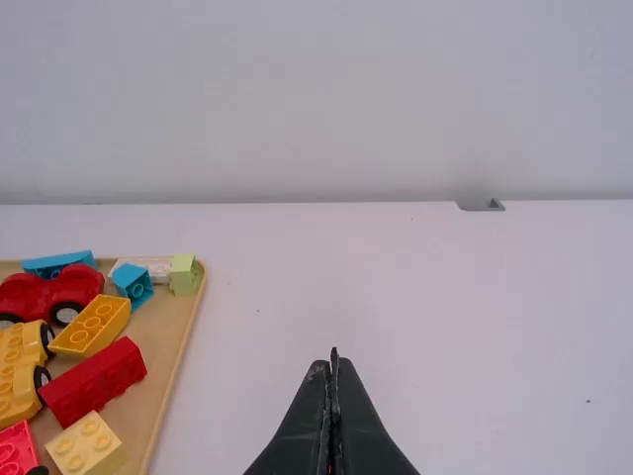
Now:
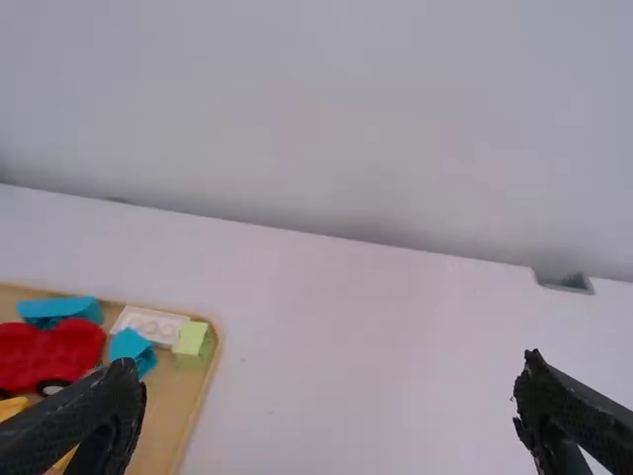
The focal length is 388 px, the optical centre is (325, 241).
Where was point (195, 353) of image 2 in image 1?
[187, 270]
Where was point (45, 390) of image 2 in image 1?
[59, 314]
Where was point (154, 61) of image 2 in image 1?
[122, 68]
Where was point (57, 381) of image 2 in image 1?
[67, 304]
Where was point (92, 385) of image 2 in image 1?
on the gripper
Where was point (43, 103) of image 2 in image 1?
[20, 119]
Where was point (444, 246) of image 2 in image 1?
[383, 198]
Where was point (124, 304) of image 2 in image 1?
[116, 258]
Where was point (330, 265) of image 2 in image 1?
[291, 218]
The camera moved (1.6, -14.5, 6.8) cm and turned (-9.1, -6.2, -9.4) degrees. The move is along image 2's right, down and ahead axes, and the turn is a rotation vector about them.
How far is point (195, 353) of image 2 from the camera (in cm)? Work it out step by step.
Same point in image 1: (187, 270)
Lens distortion: small
Without the rotation = (187, 270) rotated by (9.1, 6.2, 9.4) degrees = (234, 190)
Shift in y = 190 - 353 = -163 px
Pixels from centre = 190 - 241 = -51 px
Depth = (focal length × move down - pixels from centre × move ahead) / shift = (388 × (-14.5) - (-51) × 6.8) / (-163) = (-5626 - (-346.8)) / (-163) = -5279.2 / (-163) = 32.4 cm
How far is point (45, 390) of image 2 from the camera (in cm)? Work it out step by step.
Same point in image 1: (59, 314)
Lens distortion: small
Without the rotation = (59, 314) rotated by (9.1, 6.2, 9.4) degrees = (116, 211)
Shift in y = 211 - 390 = -179 px
Pixels from centre = 211 - 241 = -30 px
Depth = (focal length × move down - pixels from centre × move ahead) / shift = (388 × (-14.5) - (-30) × 6.8) / (-179) = (-5626 - (-204)) / (-179) = -5422 / (-179) = 30.3 cm
